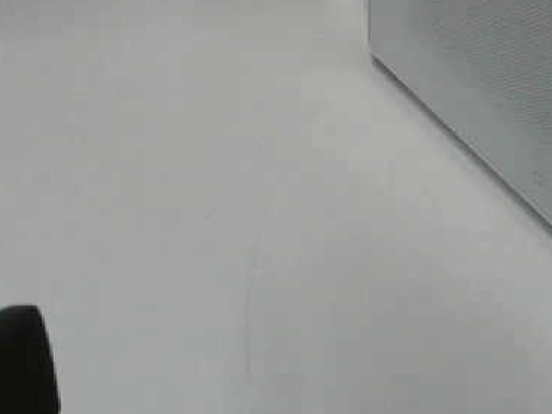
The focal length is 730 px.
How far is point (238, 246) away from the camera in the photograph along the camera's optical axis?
452 millimetres

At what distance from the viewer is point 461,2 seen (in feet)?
1.347

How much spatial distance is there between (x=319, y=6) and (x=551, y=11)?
283mm

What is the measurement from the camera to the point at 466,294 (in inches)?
16.23

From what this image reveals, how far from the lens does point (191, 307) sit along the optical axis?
0.428m

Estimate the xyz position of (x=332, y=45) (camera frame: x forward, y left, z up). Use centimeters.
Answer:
(56.8, -4.4, 12.6)

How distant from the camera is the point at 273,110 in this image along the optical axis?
0.526 metres

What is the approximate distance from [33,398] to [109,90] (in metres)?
0.463

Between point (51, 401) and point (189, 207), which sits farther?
point (189, 207)

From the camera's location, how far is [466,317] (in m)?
0.403

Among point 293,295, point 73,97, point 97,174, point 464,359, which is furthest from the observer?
point 73,97

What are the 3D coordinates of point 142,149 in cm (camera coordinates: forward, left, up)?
(51.5, 9.1, 4.0)

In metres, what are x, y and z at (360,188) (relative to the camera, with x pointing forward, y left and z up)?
(0.471, -0.055, 0.012)

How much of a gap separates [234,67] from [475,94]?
200mm

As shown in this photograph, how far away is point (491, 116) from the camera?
43.3 centimetres

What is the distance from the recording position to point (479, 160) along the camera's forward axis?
1.560 feet

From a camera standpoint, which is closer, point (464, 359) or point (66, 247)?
point (464, 359)

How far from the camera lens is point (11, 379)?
11.2 centimetres

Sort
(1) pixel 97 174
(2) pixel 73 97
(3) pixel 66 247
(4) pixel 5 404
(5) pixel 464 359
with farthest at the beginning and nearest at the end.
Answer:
(2) pixel 73 97 > (1) pixel 97 174 > (3) pixel 66 247 > (5) pixel 464 359 > (4) pixel 5 404

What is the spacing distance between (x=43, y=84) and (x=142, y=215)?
0.163 meters

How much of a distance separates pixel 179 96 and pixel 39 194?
4.75 inches

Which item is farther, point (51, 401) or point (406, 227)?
point (406, 227)

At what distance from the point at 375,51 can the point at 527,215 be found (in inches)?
6.82
